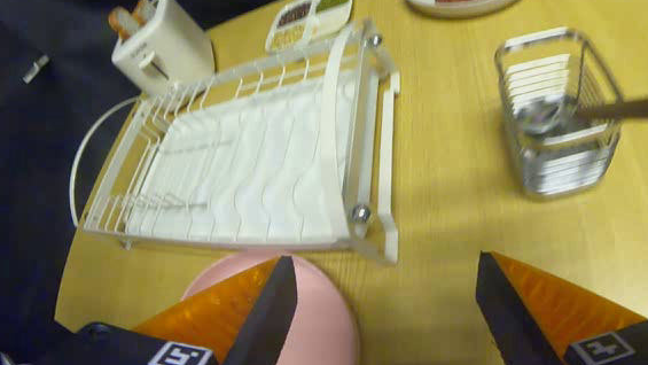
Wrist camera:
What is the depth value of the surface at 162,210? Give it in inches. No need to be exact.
19 in
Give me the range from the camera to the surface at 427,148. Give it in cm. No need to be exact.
33 cm
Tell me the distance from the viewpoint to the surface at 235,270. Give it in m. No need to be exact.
0.35 m
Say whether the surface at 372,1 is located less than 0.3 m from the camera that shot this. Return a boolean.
false
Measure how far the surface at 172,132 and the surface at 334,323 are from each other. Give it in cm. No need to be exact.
43 cm
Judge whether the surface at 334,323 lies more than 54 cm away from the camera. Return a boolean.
false
